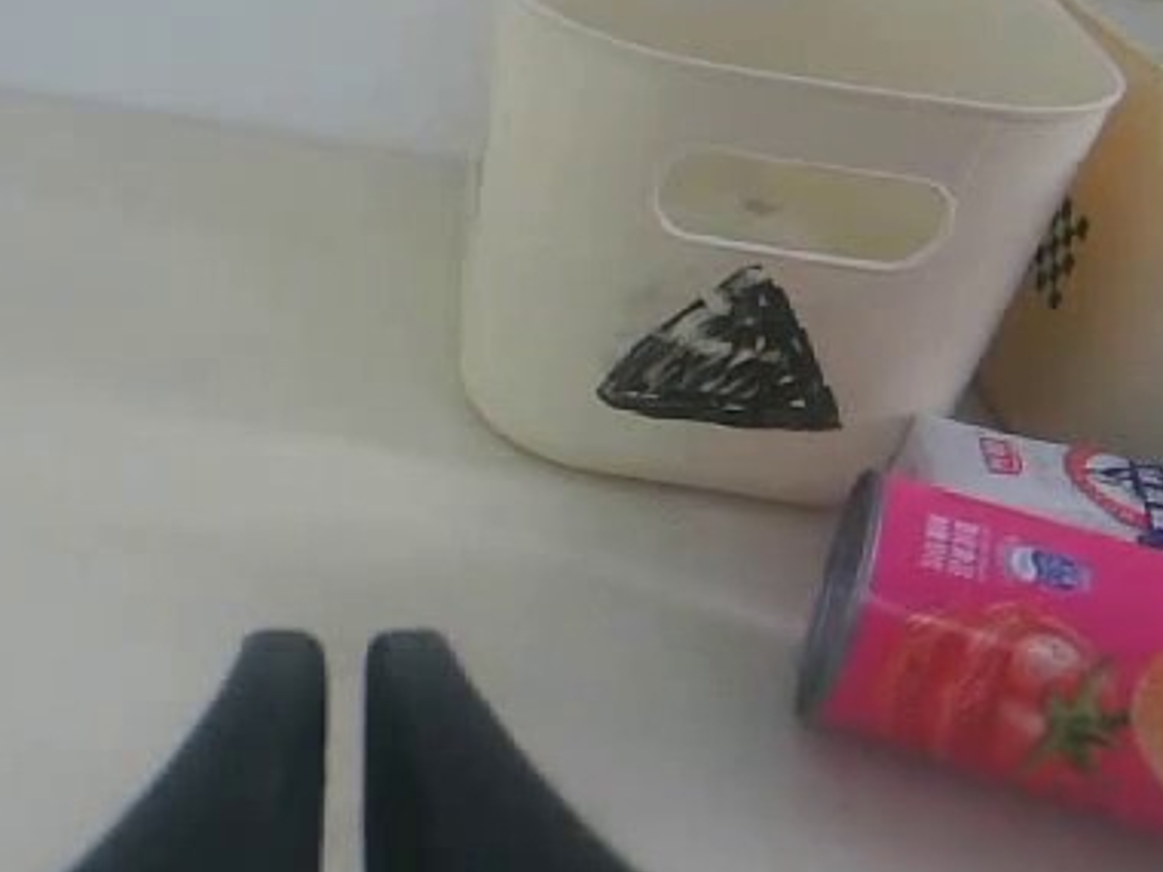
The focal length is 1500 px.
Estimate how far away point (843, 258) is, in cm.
42.5
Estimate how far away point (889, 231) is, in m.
0.42
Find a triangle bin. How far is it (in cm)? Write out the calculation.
Location: (613, 243)
Opposite edges: (484, 141), (1041, 227)
Size in pixels = sqrt((1041 - 484)^2 + (227 - 141)^2) = 564 px
Physical size: about 15.6 cm
Depth = focal length * physical size / size in pixels = 1500 * 15.6 / 564 = 41.5 cm
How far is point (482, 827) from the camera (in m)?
0.08
